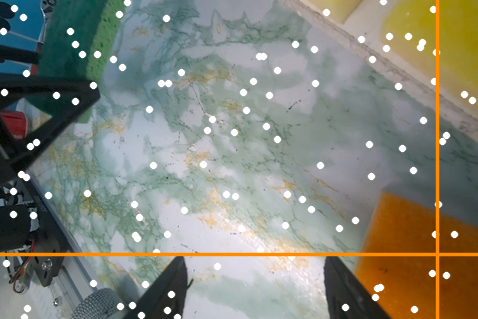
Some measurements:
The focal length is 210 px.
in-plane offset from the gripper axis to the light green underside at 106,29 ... 11 centimeters to the left; 9 centimeters up
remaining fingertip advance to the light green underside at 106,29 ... 13 centimeters
